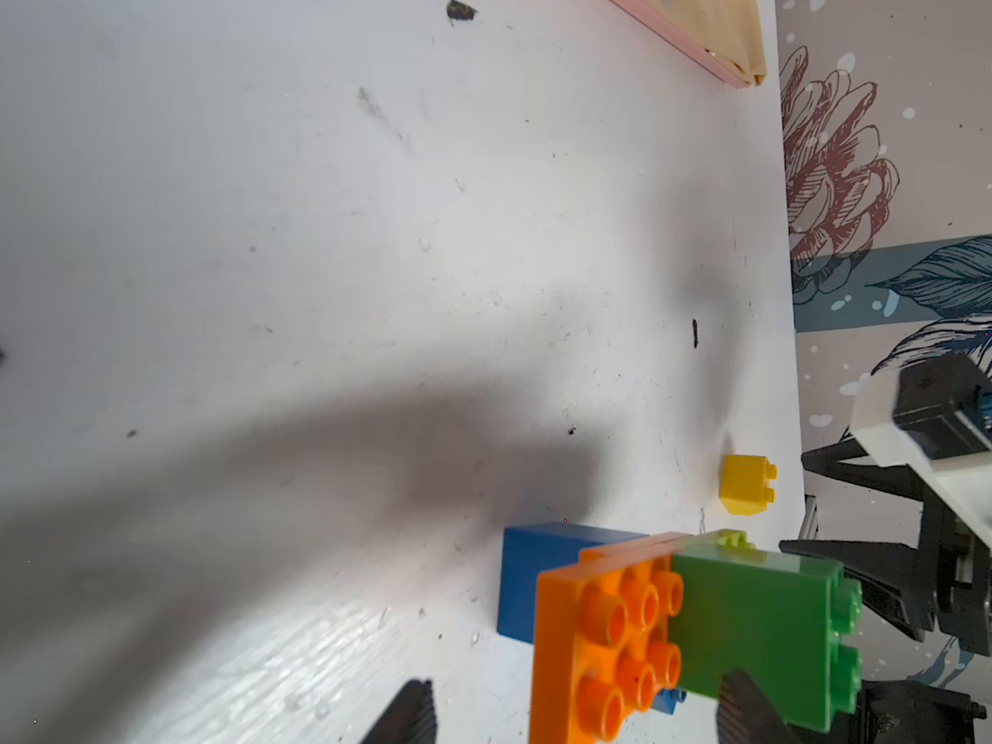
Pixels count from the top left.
> In standard image pixel coordinates, would the check x(the small blue brick at x=545, y=547) > x(the green brick at x=770, y=612) pass?
no
> Camera's-eye view: which sideways move, left or right, would carry the gripper clear of the green brick at x=770, y=612?
left
